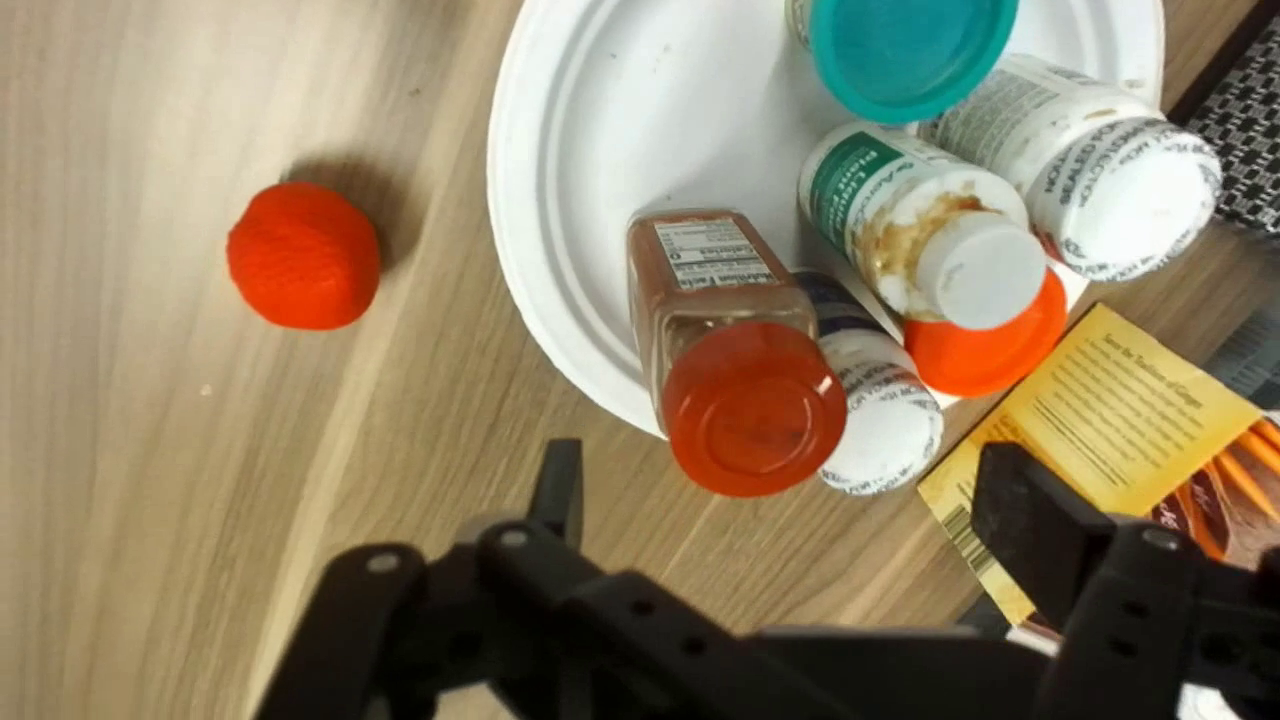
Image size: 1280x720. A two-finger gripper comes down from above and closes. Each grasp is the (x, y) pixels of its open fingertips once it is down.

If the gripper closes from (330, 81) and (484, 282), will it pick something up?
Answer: No

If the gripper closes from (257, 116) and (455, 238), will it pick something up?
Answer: No

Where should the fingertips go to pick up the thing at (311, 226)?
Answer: [[218, 180], [408, 299]]

